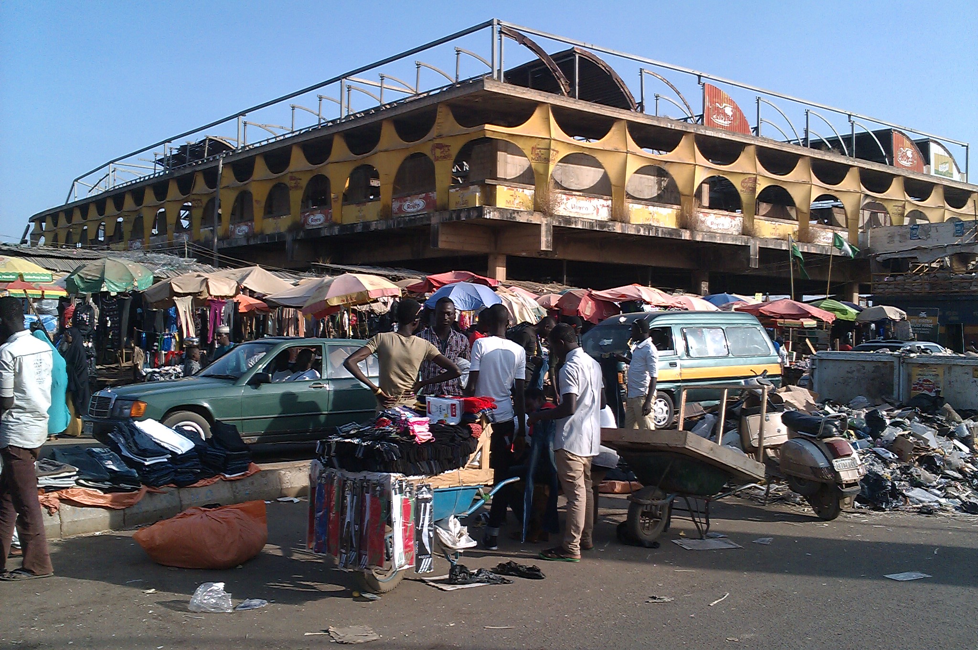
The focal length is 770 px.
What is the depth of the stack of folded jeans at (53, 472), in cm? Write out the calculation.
Opposite edges: (35, 470), (78, 470)
Physical size ~ 37.4 cm
Size in the image = 78 - 35 = 43 px
Distance = focal length * physical size / size in the image = 770 * 37.4 / 43 = 669.7 cm
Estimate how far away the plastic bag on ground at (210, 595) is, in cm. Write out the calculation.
Opposite edges: (188, 605), (233, 605)
Physical size ~ 27.6 cm
Size in the image = 233 - 188 = 45 px
Distance = focal length * physical size / size in the image = 770 * 27.6 / 45 = 472.3 cm
